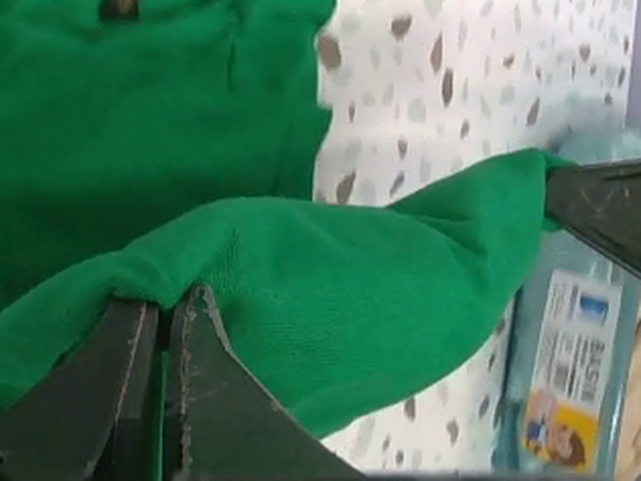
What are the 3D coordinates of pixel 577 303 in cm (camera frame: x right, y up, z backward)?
(16.2, -3.9, -53.9)

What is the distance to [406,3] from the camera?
419 millimetres

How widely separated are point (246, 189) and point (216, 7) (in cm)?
7.7

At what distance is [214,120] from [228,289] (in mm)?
174

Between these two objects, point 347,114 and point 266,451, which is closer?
point 266,451

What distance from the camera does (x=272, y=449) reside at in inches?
3.03

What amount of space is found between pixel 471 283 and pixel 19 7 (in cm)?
15.9

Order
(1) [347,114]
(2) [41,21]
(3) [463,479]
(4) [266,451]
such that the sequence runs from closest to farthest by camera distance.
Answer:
(3) [463,479] → (4) [266,451] → (2) [41,21] → (1) [347,114]

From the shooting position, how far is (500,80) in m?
0.512

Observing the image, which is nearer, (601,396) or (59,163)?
(59,163)

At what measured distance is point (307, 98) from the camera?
0.349 metres

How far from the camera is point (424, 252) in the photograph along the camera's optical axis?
0.638 ft

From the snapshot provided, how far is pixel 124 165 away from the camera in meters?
0.279

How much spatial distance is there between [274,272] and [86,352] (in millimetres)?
62

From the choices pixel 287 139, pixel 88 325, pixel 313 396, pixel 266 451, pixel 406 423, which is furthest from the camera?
pixel 406 423

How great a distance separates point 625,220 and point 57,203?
18.6cm

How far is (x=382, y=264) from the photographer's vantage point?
183 millimetres

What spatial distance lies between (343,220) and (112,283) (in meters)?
0.063

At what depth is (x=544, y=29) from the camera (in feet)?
1.799

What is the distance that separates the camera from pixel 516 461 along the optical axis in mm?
604

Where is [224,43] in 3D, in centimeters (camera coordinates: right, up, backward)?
(-3.8, 7.7, -30.4)

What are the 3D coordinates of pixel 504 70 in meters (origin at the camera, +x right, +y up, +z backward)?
(0.116, 0.109, -0.514)

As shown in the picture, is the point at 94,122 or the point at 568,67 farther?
the point at 568,67
